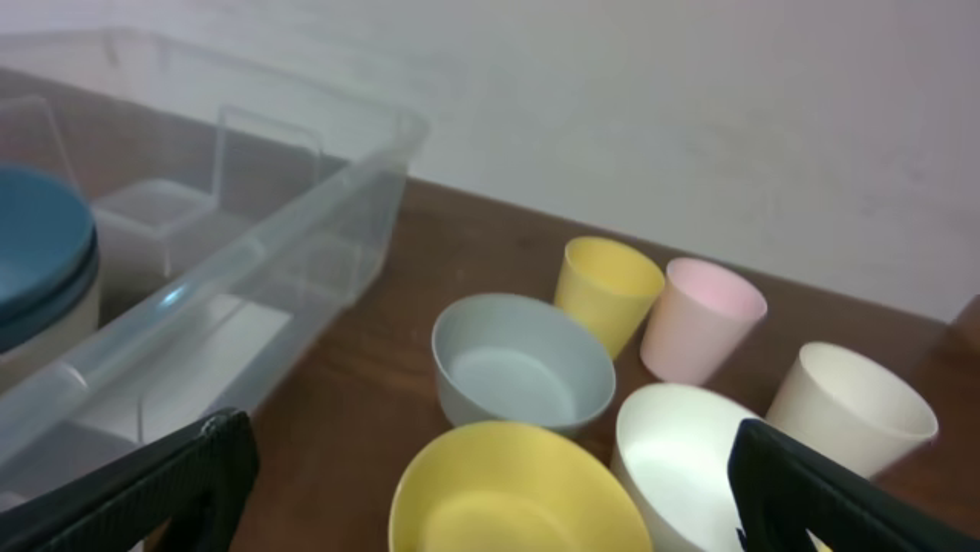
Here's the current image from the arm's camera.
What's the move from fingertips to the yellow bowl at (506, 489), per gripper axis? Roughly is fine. right 1 cm, then down 15 cm, then forward 12 cm
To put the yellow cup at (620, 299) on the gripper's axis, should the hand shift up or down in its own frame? down
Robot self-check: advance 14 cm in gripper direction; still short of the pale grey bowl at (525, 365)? yes
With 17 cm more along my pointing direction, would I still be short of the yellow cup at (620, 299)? yes
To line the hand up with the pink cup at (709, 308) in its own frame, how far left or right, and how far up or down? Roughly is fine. right 15 cm, then down 9 cm
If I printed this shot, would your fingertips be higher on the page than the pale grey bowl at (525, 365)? no
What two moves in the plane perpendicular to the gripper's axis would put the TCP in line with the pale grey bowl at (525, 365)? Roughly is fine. right 3 cm, then down 14 cm
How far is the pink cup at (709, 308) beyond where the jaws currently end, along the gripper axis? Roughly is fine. approximately 23 cm
